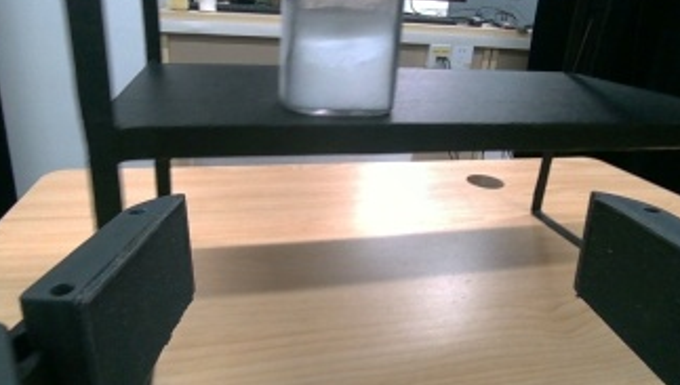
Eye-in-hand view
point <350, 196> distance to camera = 56.5 cm
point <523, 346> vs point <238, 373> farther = Point <523, 346>
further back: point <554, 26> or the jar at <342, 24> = Point <554, 26>
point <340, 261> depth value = 41.9 cm
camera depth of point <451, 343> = 32.6 cm
